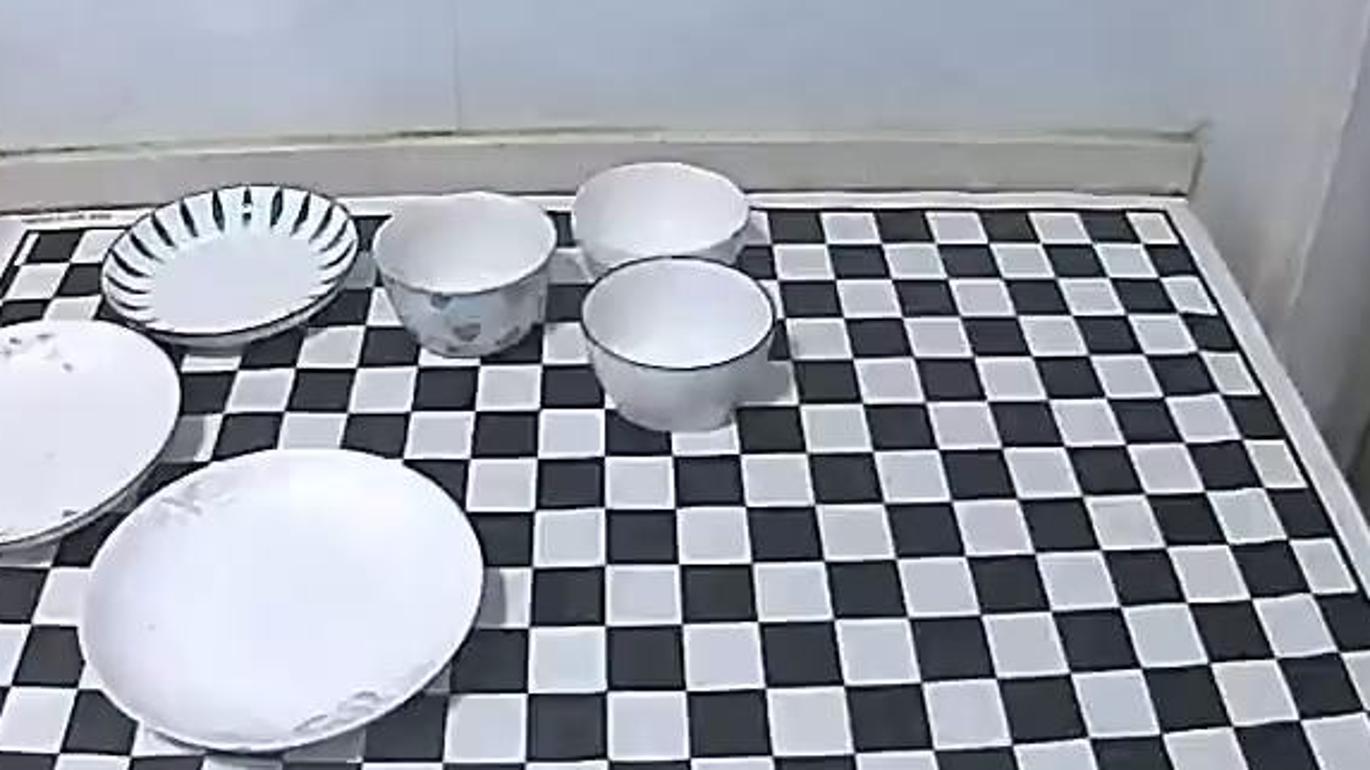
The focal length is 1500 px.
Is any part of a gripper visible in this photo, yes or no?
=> No gripper is visible in this photo.
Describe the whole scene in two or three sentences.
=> Several pale plates and bowls are set out on a black-and-white checked surface, mostly towards the left and centre. The right side of the surface is clear. A pale wall stands behind it.
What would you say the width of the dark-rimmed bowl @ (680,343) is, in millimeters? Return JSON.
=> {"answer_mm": 107}
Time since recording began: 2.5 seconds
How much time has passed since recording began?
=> 2.5 seconds
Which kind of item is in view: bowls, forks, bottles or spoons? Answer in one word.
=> Bowls
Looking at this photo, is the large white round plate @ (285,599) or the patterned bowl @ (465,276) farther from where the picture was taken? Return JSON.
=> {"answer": "patterned bowl"}
